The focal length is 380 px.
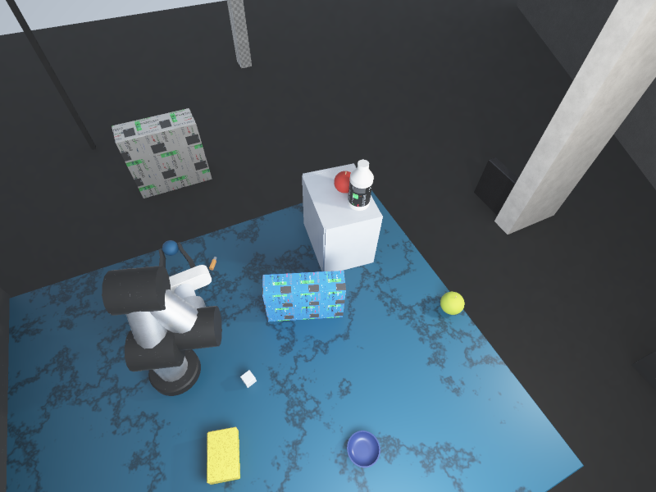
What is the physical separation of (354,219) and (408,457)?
616 millimetres

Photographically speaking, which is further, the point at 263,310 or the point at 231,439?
the point at 263,310

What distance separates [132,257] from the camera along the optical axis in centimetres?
225.6

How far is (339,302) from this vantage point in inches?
41.91

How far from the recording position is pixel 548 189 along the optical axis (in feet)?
7.182

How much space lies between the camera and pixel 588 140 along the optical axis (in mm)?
1955

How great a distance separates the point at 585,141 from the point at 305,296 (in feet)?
5.862

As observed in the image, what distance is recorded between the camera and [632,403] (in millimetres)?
1816

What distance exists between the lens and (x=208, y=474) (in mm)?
853

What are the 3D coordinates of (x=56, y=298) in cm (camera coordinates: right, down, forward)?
(-81.7, 15.9, 115.3)

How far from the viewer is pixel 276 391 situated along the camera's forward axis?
39.53 inches

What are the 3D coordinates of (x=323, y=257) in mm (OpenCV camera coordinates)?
(-14, 34, 1160)

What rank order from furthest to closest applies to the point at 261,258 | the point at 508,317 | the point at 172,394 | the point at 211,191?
the point at 211,191
the point at 508,317
the point at 261,258
the point at 172,394

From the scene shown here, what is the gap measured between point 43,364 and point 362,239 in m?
0.941

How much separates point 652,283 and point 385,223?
6.299 feet

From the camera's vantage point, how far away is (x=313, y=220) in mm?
1170

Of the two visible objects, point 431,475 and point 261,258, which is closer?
point 431,475
